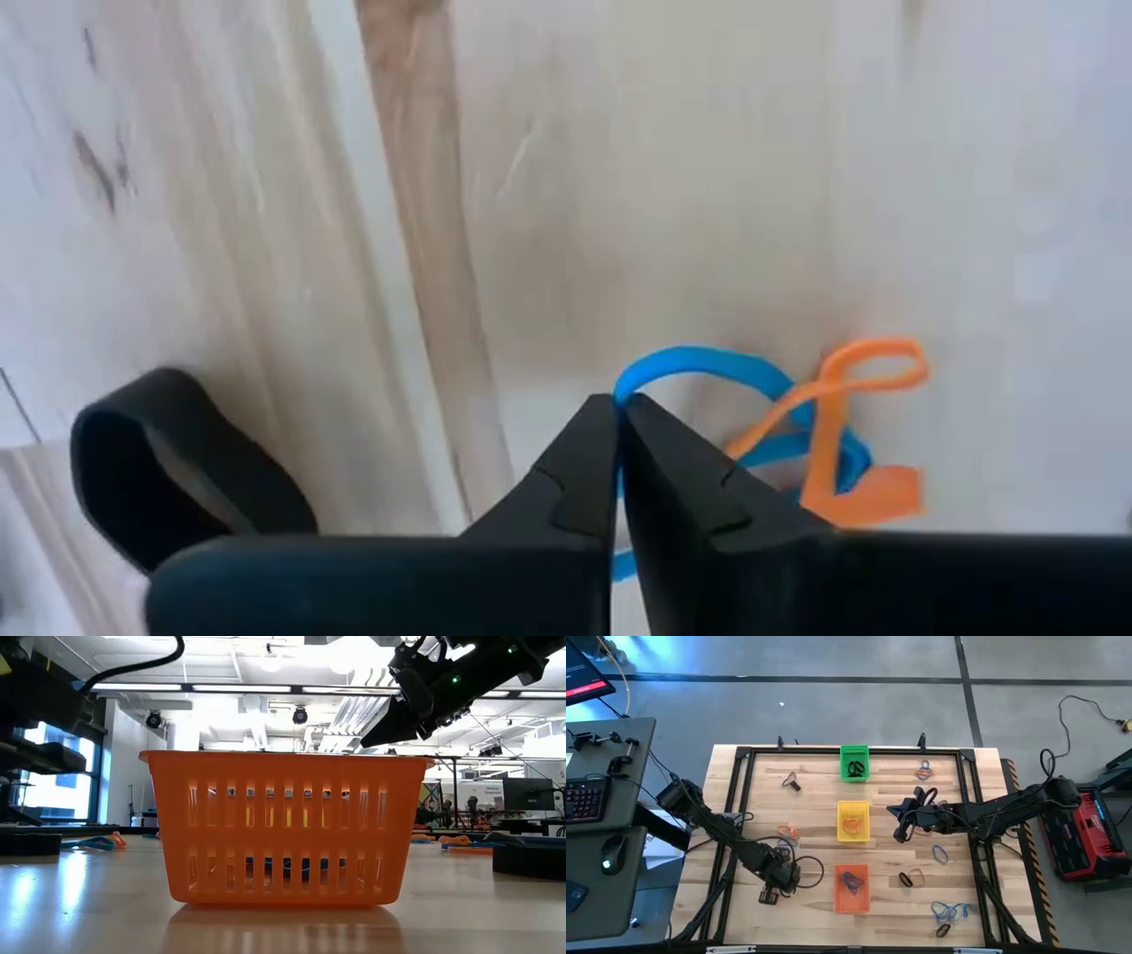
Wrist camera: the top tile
depth from camera for point 629,597

145 millimetres.

what depth is point 565,317 at

121 millimetres.

What's the distance to point 973,121 from the camera position?

120 millimetres.

